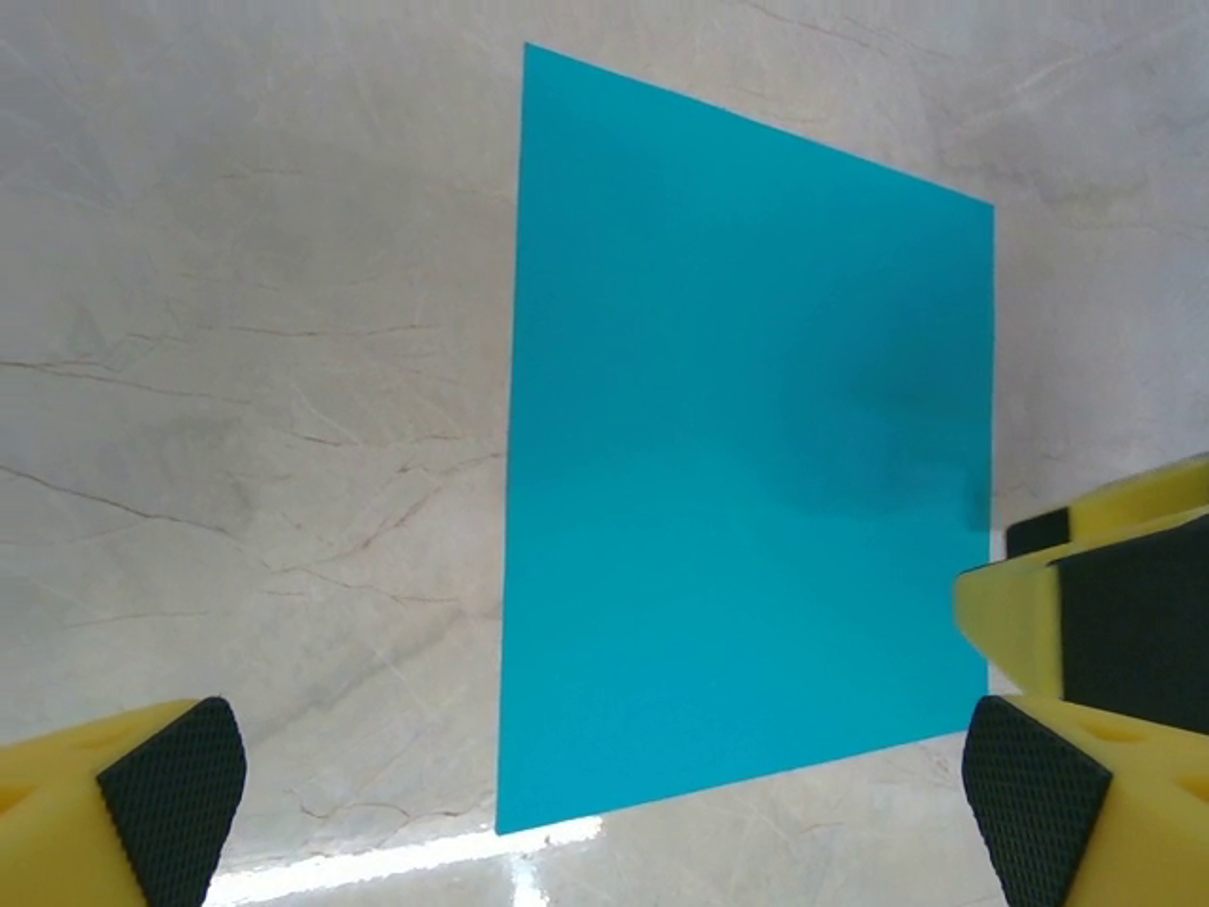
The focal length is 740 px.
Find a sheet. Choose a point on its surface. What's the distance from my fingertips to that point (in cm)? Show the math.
Where the fingertips would meet: pixel (600, 736), depth ≈ 9.3 cm
Sheet: pixel (747, 454), depth ≈ 21.9 cm
Ahead = object depth - fingertip depth = 21.9 - 9.3 = 12.6 cm
Right of the fingertips ≈ 4.4 cm
Down from the fingertips ≈ -3.6 cm
Straight-line distance = sqrt(ahead^2 + right^2 + down^2) = sqrt(12.6^2 + 4.4^2 + (-3.6)^2) = 13.8 cm
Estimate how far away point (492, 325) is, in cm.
18.0
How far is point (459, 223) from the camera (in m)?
0.176
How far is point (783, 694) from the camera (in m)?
0.225
